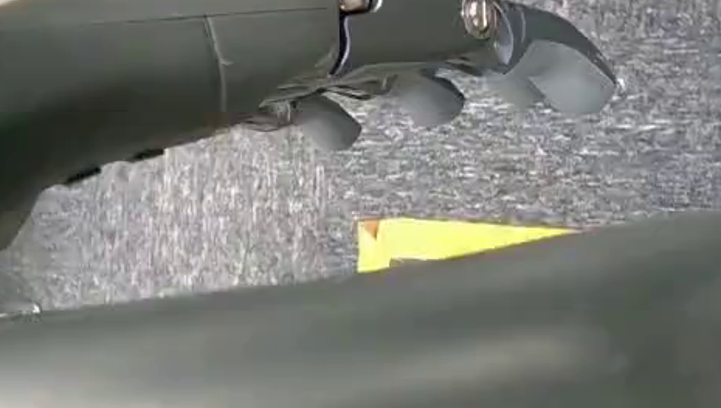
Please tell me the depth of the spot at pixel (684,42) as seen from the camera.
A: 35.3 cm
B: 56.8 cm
B
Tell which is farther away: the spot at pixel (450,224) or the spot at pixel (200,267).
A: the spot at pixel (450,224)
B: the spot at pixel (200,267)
B
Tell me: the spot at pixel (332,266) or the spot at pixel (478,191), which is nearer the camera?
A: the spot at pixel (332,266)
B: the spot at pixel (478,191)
B
